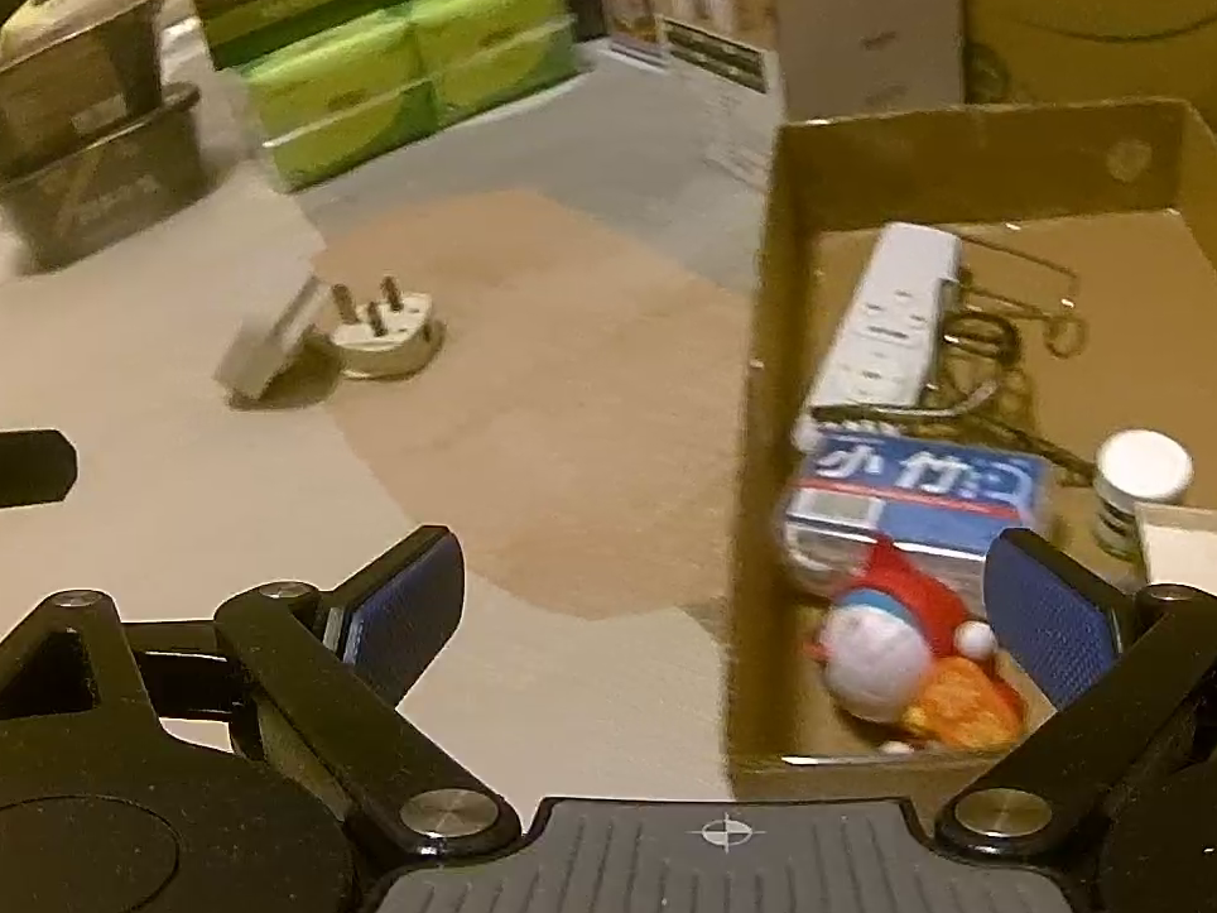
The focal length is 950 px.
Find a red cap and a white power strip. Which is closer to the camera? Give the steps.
Red cap: at (941, 611), depth ≈ 24.2 cm
White power strip: at (885, 349), depth ≈ 37.6 cm
Comparison: 24.2 < 37.6
Answer: red cap
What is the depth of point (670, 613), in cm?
30.4
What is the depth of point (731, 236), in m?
0.503
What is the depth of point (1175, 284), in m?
0.406
